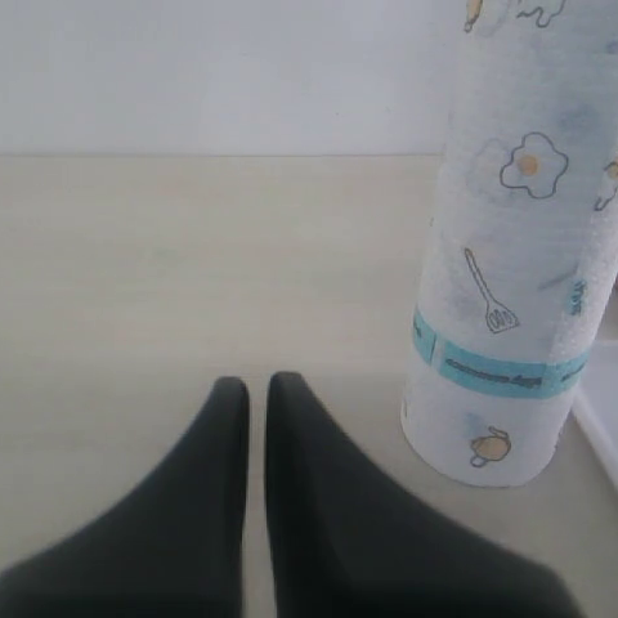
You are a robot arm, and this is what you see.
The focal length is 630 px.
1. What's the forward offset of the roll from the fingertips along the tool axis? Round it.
roughly 14 cm
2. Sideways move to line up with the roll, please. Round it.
right 10 cm
